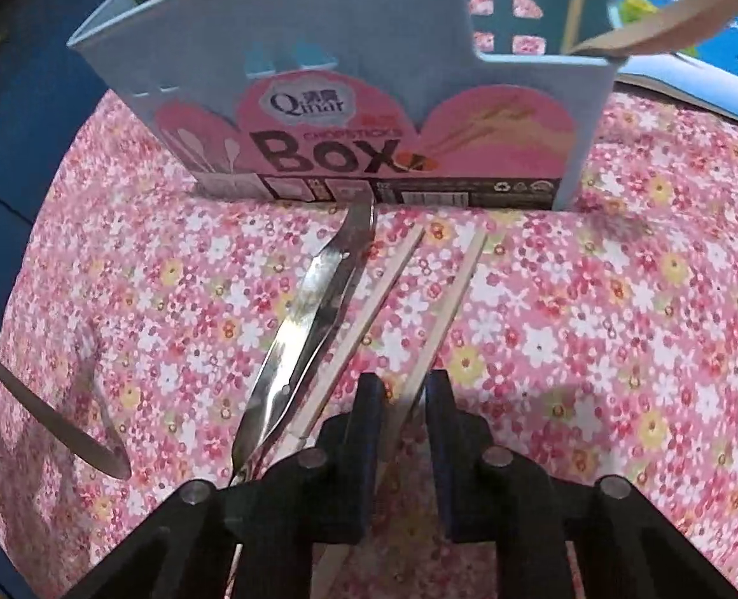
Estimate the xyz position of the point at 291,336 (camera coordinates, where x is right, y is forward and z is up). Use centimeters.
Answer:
(-2.9, 14.2, -1.4)

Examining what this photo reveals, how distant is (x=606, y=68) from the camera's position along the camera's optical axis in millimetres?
76

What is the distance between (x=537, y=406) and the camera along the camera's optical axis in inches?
4.53

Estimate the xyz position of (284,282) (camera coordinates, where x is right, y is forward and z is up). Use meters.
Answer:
(-0.034, 0.154, 0.007)

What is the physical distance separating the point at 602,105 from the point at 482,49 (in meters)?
0.068

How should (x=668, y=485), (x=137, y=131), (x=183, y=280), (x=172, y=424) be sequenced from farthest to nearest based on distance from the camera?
(x=137, y=131) → (x=183, y=280) → (x=172, y=424) → (x=668, y=485)

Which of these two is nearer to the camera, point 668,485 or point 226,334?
point 668,485

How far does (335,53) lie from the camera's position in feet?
0.289

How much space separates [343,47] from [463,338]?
98 mm

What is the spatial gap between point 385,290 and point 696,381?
0.122 m

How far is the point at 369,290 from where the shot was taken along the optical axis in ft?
0.471

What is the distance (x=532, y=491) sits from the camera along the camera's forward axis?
0.221ft

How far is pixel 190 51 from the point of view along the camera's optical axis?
0.300 feet

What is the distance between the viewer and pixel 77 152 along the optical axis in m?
0.244

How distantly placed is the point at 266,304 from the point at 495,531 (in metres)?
0.117

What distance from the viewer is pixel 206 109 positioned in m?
0.118

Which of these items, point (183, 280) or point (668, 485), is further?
point (183, 280)

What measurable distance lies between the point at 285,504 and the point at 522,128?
0.380ft

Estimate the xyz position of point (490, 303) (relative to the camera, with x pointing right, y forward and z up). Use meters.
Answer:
(0.042, 0.131, -0.002)

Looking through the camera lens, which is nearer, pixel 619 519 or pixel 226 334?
pixel 619 519

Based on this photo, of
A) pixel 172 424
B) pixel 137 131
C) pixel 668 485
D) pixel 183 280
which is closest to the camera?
pixel 668 485

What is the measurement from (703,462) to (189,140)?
23.4 cm

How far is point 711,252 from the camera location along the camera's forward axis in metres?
0.112
